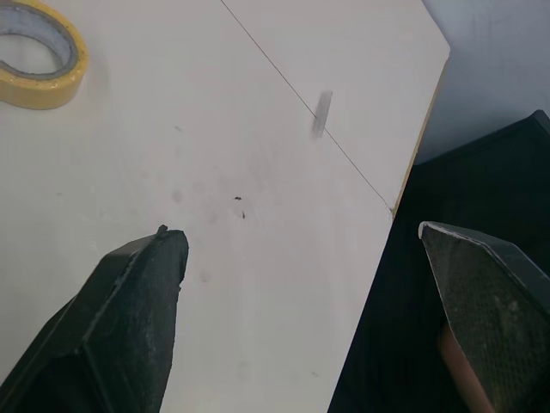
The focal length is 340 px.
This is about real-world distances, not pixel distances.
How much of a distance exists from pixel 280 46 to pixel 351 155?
0.120 meters

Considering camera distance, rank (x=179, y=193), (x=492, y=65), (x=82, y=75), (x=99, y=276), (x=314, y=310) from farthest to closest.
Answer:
1. (x=492, y=65)
2. (x=314, y=310)
3. (x=179, y=193)
4. (x=82, y=75)
5. (x=99, y=276)

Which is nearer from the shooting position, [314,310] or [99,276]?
[99,276]

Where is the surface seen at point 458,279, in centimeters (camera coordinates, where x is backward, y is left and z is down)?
(-8.2, -4.5, 1.8)

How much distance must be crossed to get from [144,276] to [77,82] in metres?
0.140

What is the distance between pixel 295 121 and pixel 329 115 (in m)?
0.051

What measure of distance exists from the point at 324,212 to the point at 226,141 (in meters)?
0.102

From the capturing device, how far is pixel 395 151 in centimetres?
39.1

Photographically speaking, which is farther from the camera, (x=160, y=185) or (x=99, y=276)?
(x=160, y=185)

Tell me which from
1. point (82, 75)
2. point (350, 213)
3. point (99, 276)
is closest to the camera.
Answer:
point (99, 276)

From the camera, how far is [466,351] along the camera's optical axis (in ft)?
0.258

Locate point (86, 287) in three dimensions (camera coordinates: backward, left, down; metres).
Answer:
(-0.063, 0.035, 0.015)

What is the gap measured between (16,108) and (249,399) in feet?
0.638

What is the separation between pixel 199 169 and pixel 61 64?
8.9cm

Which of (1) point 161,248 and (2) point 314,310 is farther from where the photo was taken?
(2) point 314,310

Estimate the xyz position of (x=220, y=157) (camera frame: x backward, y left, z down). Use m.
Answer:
(-0.229, 0.037, -0.033)

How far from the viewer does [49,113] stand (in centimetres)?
16.9

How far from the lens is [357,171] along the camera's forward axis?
1.080 feet

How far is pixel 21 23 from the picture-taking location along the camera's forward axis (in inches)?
6.13

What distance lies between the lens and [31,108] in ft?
0.534

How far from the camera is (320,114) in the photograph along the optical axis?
31.5 cm

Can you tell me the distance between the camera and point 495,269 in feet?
0.224

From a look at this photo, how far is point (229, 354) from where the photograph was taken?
0.195m
